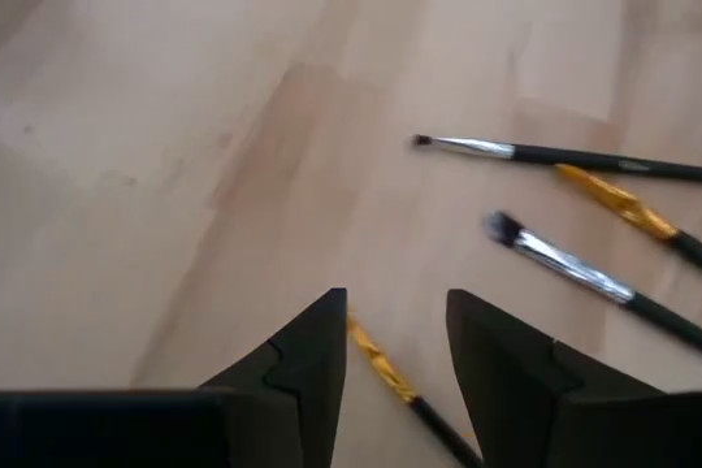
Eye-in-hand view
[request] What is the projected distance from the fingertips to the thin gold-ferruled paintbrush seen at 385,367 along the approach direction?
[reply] Close to 1.2 centimeters.
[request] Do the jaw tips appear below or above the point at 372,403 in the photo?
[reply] The jaw tips appear above the point at 372,403 in the photo.
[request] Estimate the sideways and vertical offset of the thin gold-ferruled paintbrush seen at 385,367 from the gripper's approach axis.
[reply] The gripper should go 0.3 centimeters left and 2.7 centimeters down.
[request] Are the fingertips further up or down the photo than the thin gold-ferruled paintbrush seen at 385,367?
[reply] The fingertips are further up in the photo.
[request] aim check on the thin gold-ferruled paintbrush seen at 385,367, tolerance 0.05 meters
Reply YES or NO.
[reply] YES
